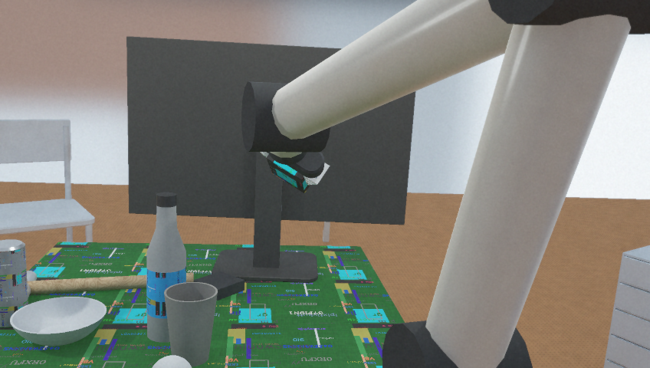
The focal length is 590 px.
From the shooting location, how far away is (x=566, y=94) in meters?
0.363

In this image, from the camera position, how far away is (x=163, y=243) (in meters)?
0.894

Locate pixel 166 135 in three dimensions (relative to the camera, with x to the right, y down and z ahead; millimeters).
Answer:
(-325, -100, 1206)

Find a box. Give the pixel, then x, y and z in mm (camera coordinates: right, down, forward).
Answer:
(223,284), at (-192, 189, 1111)

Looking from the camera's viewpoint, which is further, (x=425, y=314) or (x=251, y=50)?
(x=425, y=314)

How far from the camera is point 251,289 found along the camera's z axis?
3.773 feet

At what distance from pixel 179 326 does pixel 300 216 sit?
1.535ft

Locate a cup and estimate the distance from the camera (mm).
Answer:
[191,320], 828 mm

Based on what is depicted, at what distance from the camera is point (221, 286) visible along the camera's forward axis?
1.099 m

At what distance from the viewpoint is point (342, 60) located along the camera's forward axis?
1.855 ft

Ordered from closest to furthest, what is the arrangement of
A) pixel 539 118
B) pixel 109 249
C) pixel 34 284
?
pixel 539 118, pixel 34 284, pixel 109 249

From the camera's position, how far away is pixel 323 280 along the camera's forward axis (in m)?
1.216

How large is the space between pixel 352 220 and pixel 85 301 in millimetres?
550

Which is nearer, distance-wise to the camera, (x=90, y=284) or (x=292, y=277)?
(x=90, y=284)

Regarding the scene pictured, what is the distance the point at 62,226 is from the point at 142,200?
1.470 m

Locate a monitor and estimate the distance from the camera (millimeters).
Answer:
[236,181], 1232 millimeters

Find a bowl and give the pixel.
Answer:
(58,320)

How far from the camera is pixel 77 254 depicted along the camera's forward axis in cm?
128.8

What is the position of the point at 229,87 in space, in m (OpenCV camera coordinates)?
(-0.194, -0.197, 1.192)

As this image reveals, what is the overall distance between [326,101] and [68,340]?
0.564m

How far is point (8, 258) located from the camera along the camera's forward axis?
35.87 inches
